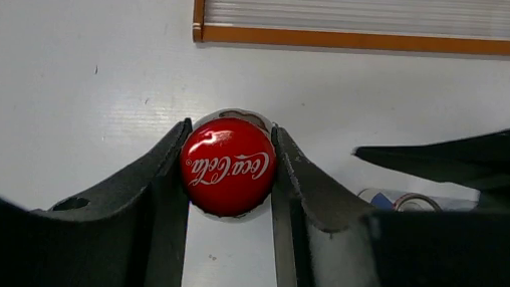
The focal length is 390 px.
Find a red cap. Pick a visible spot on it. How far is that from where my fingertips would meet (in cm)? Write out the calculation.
Where the fingertips would meet: at (234, 133), depth ≈ 14.9 cm
Red cap: at (228, 159), depth ≈ 10.9 cm
Forward = object depth - fingertip depth = 10.9 - 14.9 = -4.0 cm
Right of the fingertips ≈ 0.0 cm
Down from the fingertips ≈ 0.2 cm
Distance = √(forward² + right² + down²) = √((-4.0)² + 0.0² + 0.2²) = 4.0 cm
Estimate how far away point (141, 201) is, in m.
0.08
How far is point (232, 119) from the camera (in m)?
0.11
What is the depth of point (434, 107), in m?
0.53
